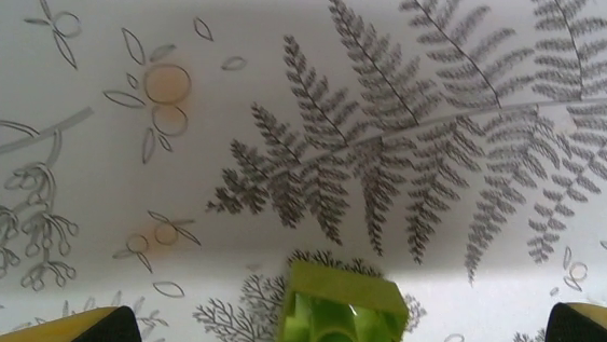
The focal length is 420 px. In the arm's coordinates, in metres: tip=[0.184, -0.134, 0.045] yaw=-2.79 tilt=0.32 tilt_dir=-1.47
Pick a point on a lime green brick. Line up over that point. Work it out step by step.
Lime green brick: pixel (343, 318)
Going straight down, the gripper lands at: (336, 294)
Error right in the image ≈ 0.002 m
Error up in the image ≈ -0.008 m
Image right, in the arm's axes = (cos(yaw), sin(yaw)) = (cos(-2.79), sin(-2.79)) = (-0.939, -0.344)
Image up, in the arm's axes = (-sin(yaw), cos(yaw)) = (0.344, -0.939)
Move = error right · image right + error up · image up = 0.002 · (-0.939, -0.344) + (-0.008) · (0.344, -0.939) = (-0.005, 0.007) m
Target = tip + move = (0.184, -0.134) + (-0.005, 0.007) = (0.179, -0.127) m
Distance to move = √((-0.005)² + 0.007²) = 0.009 m
Lined up before moving (within 0.02 m)? 0.009 < 0.02, so yes
